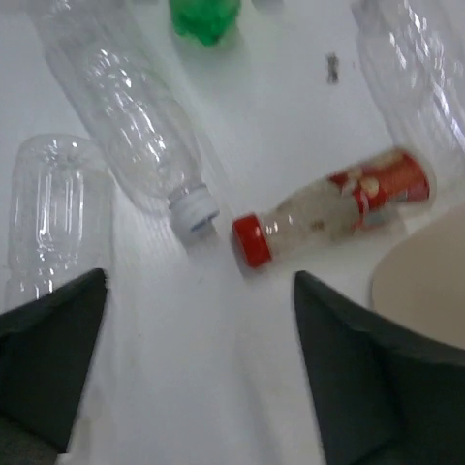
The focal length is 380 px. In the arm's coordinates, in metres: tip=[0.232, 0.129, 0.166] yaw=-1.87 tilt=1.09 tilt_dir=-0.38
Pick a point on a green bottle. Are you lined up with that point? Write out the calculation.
Green bottle: at (207, 19)
Spot straight below the gripper: (178, 295)
Gap right in the picture: about 0.017 m
Gap up in the picture: about 0.222 m
Picture right, in the arm's axes = (cos(yaw), sin(yaw)) = (cos(-1.87), sin(-1.87)) = (-0.295, -0.956)
Picture up, in the arm's axes = (-sin(yaw), cos(yaw)) = (0.956, -0.295)
Move = gap right * picture right + gap up * picture up = 0.017 * (-0.295, -0.956) + 0.222 * (0.956, -0.295) = (0.207, -0.082) m
Target = tip + move = (0.232, 0.129) + (0.207, -0.082) = (0.439, 0.047) m
Length of the move = sqrt(0.207^2 + (-0.082)^2) = 0.223 m
Lined up (within 0.02 m)? 0.223 >= 0.02, so no
